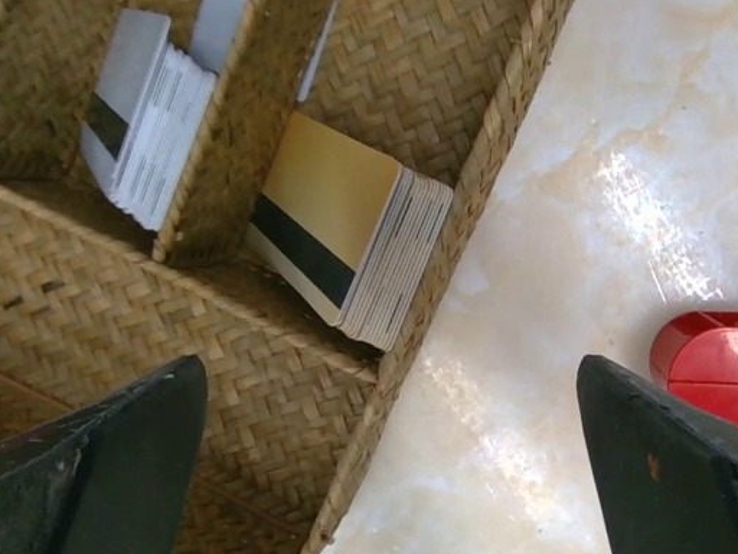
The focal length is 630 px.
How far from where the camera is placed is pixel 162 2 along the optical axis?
0.260 m

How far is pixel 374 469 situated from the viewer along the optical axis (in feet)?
0.867

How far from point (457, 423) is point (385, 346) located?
79 millimetres

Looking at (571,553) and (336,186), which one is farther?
(571,553)

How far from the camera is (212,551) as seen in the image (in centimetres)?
24.2

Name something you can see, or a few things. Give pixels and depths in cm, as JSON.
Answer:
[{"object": "tray", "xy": [58, 305], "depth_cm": 28.9}, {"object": "table", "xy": [735, 103], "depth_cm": 21.7}, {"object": "credit cards", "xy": [352, 232], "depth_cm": 19.5}]

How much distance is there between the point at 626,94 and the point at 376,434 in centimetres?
15.7

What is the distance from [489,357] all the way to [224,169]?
0.406 feet

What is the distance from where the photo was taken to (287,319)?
21.4 centimetres

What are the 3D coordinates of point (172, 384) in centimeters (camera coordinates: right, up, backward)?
(-3.9, -2.1, -12.5)

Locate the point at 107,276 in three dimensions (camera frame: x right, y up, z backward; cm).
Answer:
(-11.5, 0.0, -28.1)

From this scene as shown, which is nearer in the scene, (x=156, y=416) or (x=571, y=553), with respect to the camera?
(x=156, y=416)

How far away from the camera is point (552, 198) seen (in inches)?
9.29

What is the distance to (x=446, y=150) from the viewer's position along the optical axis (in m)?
0.242

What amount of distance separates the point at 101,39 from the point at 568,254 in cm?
20.7

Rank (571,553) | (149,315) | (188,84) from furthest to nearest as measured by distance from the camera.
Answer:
1. (149,315)
2. (571,553)
3. (188,84)

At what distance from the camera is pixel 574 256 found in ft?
0.775

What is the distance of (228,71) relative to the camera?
19.5 cm
